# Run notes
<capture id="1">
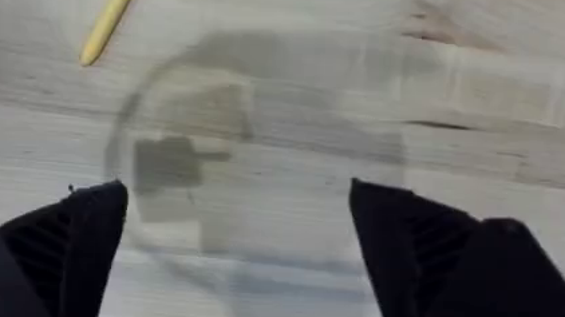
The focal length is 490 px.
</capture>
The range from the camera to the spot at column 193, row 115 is 13.2 in.
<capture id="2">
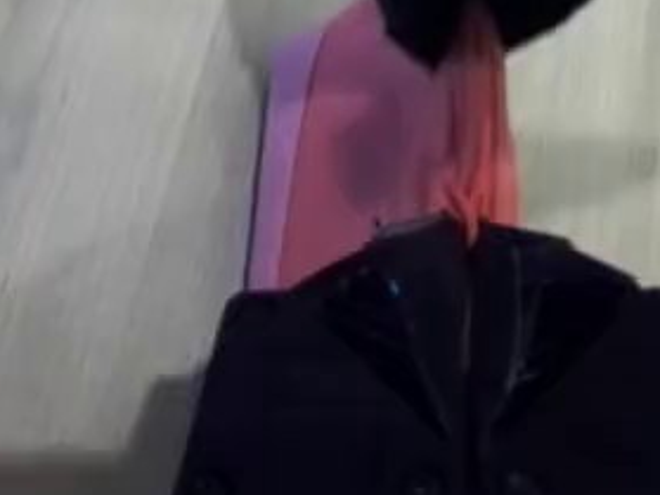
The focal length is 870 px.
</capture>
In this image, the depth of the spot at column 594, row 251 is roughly 13.9 in.
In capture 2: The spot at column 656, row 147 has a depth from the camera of 14.5 in.
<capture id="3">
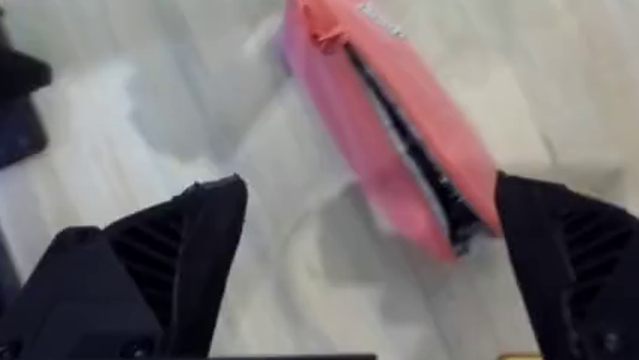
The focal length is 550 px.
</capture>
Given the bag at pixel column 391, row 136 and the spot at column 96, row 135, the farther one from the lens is the spot at column 96, row 135.
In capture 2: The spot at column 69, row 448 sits 11.4 in from the camera.
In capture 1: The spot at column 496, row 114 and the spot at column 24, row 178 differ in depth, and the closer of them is the spot at column 24, row 178.
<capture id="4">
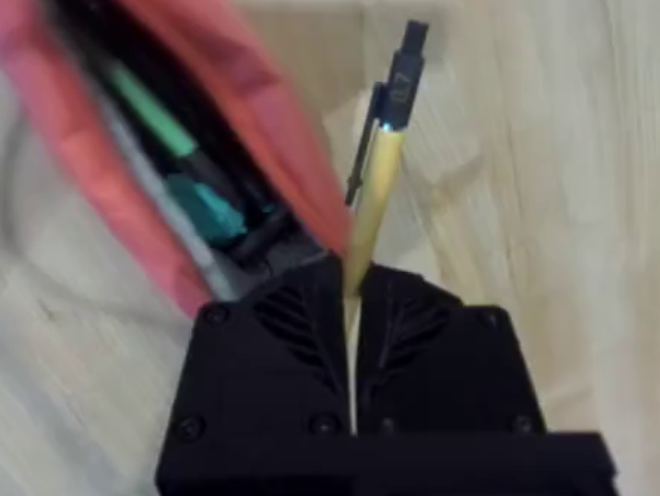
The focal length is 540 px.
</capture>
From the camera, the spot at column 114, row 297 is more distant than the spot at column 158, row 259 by 3.6 in.
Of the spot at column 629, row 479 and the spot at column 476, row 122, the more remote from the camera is the spot at column 629, row 479.
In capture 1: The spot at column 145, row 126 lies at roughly 13.0 in from the camera.
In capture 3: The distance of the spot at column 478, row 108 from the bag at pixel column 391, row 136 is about 4.4 in.
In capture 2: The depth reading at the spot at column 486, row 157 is 8.8 in.
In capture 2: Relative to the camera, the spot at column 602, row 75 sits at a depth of 14.4 in.
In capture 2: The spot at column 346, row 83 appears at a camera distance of 10.9 in.
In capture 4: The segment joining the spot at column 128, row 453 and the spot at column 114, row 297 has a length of 4.2 in.
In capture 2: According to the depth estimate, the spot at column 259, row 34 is 12.8 in from the camera.
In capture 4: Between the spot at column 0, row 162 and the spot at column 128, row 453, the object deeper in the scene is the spot at column 128, row 453.
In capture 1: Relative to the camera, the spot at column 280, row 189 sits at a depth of 14.0 in.
